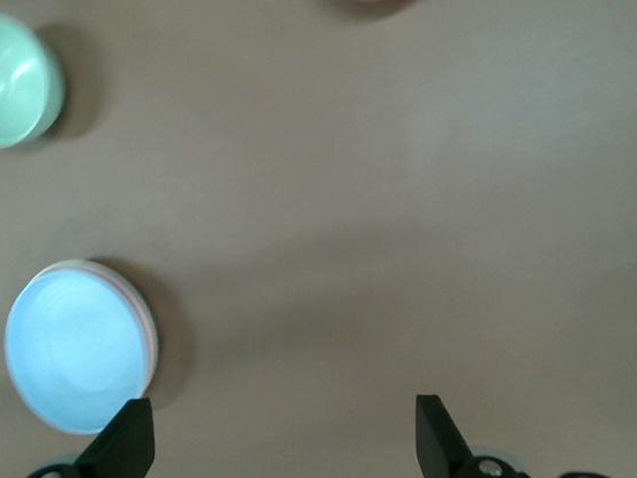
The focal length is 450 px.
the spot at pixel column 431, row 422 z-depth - 5 inches
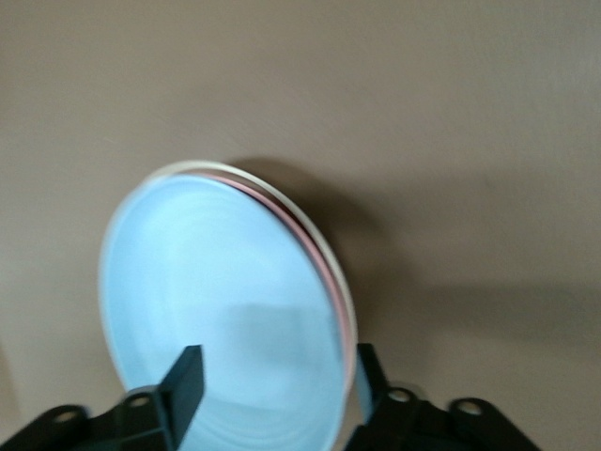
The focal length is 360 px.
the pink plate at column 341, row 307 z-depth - 7 inches
